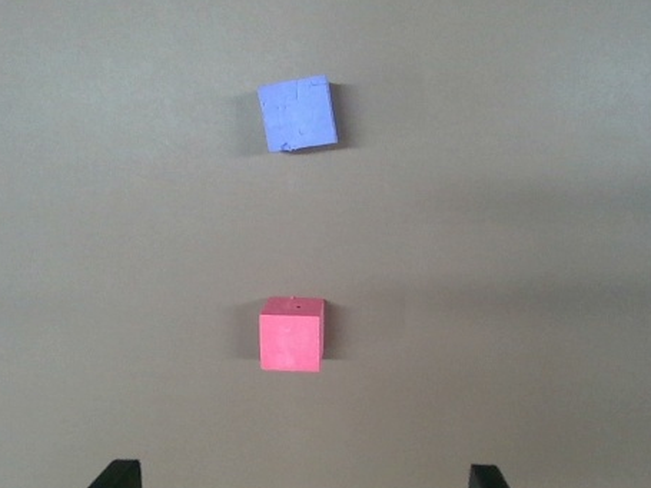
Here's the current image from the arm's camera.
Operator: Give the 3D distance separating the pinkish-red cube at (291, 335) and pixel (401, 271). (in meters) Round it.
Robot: Roughly 0.14 m.
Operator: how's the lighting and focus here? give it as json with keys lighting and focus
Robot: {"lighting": "soft and a bit dim, with soft shadows", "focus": "reasonably clear"}
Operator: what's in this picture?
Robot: a blue cube and a pink cube sit on a plain greyish surface, with two dark gripper tips poking in at the bottom edge.
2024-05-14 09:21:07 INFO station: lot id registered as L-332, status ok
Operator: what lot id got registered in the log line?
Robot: the lot id registered was L-332.
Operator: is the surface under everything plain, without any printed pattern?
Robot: yes, it's plain
